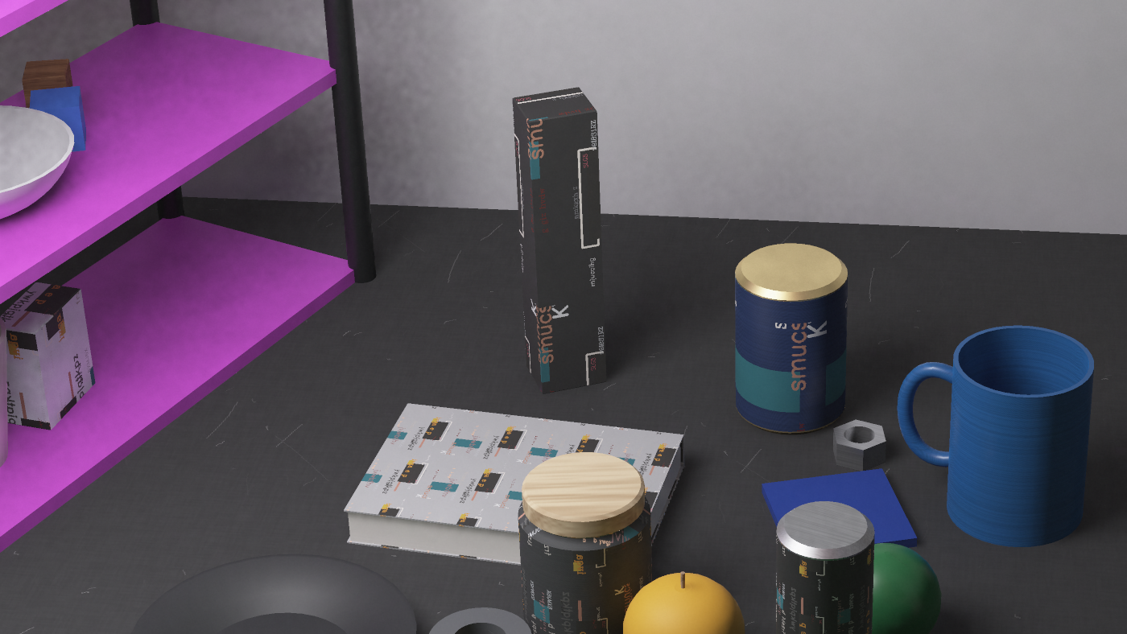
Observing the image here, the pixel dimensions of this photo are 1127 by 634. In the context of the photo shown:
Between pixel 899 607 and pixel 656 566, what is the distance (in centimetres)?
18.2

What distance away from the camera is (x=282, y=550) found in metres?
1.610

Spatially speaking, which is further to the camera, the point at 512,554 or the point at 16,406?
the point at 16,406

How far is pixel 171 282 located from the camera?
1.896 meters

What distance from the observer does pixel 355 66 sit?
182.2 cm

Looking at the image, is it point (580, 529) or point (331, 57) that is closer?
point (580, 529)

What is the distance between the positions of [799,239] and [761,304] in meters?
0.292

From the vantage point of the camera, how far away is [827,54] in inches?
76.23

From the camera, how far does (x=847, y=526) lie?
1377 mm

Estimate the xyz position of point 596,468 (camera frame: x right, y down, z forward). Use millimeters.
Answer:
(20, 89, 1497)

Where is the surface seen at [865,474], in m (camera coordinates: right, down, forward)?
(0.196, 0.102, 1.647)

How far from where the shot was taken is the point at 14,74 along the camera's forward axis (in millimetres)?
2057

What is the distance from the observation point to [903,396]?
1.609m

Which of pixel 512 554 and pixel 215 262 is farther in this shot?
pixel 215 262

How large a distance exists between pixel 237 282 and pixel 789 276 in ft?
1.477

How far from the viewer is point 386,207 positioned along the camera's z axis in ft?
6.597

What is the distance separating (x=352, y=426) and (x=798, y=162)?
456 mm
